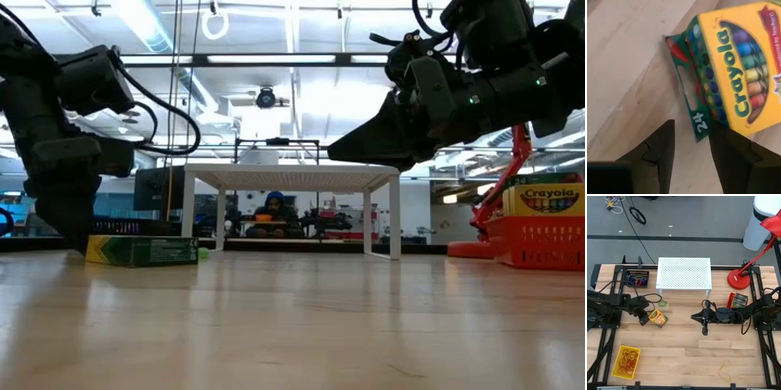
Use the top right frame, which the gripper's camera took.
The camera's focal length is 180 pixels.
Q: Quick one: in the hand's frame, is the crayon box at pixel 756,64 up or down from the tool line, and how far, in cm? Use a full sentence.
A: In the wrist camera image, the vertical offset of the crayon box at pixel 756,64 from the gripper's pointing line is 3.9 cm up.
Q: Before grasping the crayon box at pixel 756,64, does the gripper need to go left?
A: Nope.
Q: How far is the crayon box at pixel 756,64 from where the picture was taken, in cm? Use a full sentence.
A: The crayon box at pixel 756,64 has a depth from the camera of 9.9 cm.
